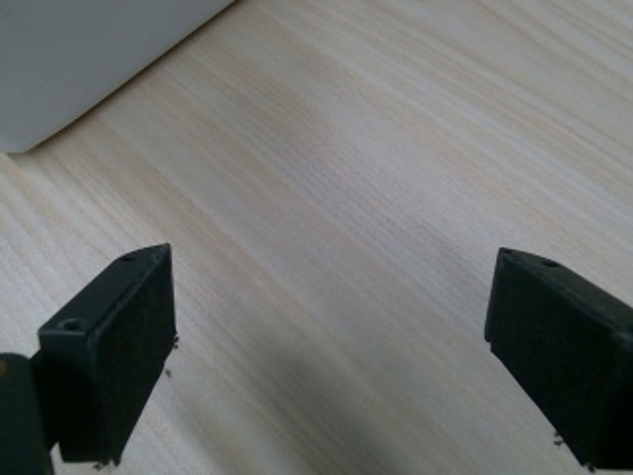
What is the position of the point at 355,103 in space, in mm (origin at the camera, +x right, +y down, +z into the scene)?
(14, -51, 166)

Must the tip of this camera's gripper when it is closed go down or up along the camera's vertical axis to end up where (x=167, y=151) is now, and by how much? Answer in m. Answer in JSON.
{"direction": "up", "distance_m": 0.040}

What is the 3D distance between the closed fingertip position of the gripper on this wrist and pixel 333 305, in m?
0.03

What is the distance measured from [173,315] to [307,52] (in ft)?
0.41

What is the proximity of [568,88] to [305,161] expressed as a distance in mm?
107

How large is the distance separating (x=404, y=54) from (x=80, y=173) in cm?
13.4

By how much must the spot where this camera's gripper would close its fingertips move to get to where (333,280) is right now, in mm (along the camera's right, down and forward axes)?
(4, 6, 30)

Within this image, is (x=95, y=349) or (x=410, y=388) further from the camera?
(x=410, y=388)

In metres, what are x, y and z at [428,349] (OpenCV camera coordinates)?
(0.035, 0.035, 0.137)

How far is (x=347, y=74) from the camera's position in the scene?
17.1cm

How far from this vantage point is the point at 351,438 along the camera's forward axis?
12.7cm

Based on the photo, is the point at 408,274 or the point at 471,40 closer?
the point at 408,274

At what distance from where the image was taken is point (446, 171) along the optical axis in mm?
158

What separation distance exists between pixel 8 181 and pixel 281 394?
0.408 feet

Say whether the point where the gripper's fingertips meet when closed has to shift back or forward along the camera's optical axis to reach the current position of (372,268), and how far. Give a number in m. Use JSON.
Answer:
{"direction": "forward", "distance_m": 0.032}

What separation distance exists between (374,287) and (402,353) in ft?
0.07

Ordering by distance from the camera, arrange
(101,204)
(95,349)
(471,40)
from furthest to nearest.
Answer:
(471,40), (101,204), (95,349)

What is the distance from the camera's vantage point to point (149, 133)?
0.518 ft

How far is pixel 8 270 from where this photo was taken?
0.14m

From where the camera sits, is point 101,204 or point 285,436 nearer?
point 285,436

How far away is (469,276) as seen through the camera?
14.6 cm

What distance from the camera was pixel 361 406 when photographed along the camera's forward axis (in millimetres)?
130

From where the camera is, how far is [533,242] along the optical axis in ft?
0.49

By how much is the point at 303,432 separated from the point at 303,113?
11.1 centimetres

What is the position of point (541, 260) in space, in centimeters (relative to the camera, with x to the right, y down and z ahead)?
(4.6, 0.5, 9.1)

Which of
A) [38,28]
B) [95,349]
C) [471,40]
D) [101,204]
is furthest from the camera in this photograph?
[471,40]

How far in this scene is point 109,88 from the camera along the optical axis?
0.15 m
